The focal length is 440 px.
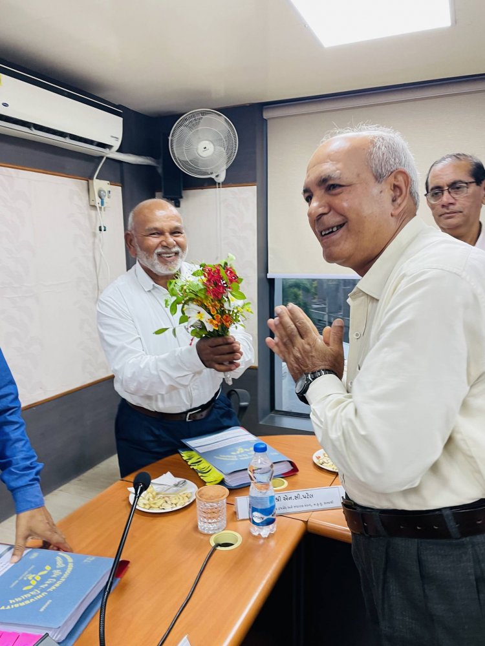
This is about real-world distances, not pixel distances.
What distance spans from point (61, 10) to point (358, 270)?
1960mm

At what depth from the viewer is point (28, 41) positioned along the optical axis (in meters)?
2.38

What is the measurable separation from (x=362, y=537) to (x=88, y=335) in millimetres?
2785

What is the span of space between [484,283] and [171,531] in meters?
1.10

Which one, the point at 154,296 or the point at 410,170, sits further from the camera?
the point at 154,296

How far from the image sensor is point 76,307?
3.29 m

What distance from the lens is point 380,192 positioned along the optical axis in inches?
42.8

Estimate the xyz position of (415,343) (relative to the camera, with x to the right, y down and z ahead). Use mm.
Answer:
(335, 39, 848)

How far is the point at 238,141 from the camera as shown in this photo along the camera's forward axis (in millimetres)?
3588

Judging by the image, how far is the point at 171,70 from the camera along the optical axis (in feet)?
9.04

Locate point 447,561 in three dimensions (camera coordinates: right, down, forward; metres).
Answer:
(0.45, 0.52, 0.96)

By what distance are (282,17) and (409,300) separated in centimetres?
194

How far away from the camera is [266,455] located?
1.47m

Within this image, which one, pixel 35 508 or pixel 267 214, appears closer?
pixel 35 508

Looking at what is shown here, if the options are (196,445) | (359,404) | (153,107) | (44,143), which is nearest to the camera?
(359,404)

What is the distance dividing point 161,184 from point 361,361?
10.3ft

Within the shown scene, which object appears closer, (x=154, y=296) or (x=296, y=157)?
(x=154, y=296)

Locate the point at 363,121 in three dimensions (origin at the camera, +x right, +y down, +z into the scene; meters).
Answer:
(0.92, -1.53, 3.31)

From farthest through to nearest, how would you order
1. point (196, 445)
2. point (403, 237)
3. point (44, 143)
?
point (44, 143)
point (196, 445)
point (403, 237)

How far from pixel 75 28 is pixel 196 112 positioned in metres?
1.08

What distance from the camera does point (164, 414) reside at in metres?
2.05

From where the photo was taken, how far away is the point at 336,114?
11.2 feet

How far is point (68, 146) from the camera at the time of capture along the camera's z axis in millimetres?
3002
